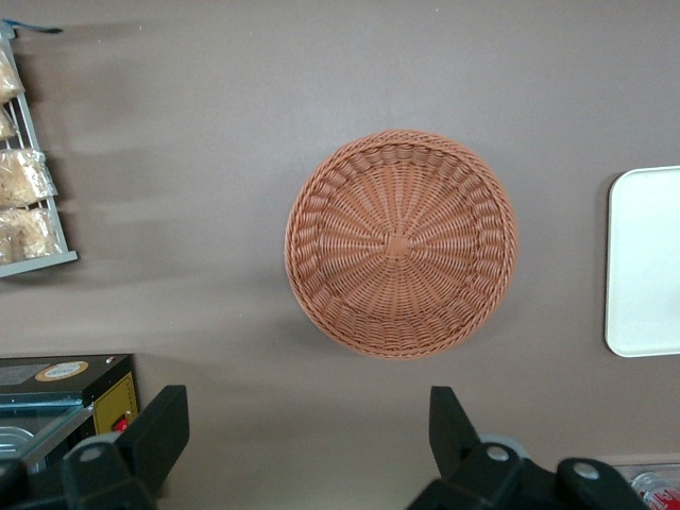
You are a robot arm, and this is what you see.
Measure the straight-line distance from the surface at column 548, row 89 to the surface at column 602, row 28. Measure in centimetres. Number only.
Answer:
9.6
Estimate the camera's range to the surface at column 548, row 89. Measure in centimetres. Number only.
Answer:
53.5
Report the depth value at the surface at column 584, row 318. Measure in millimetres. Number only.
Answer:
586
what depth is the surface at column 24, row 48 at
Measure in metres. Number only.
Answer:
0.540
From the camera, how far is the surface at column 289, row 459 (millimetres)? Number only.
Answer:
633
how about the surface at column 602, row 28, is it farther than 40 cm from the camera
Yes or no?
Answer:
yes
